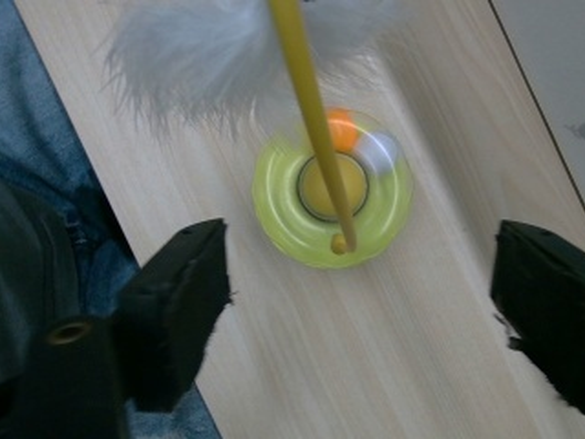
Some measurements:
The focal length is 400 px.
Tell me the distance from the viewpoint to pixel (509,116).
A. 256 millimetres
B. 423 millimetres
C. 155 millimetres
A
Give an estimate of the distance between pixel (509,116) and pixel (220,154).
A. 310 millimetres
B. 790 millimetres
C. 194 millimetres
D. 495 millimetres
C
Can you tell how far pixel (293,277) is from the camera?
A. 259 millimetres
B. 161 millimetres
A
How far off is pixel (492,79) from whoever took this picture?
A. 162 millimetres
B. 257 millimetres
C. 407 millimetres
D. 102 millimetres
B
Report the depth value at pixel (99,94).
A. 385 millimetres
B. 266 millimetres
B
